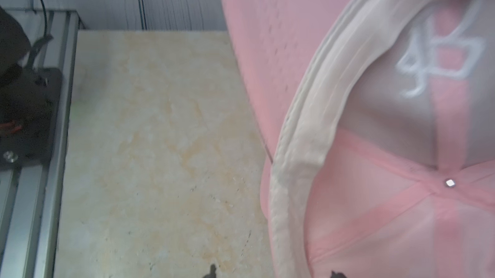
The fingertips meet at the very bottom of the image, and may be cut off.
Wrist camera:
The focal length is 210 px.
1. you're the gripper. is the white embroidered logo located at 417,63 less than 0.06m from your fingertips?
No.
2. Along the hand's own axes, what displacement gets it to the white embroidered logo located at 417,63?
Right 0.070m, then up 0.081m, then forward 0.051m.
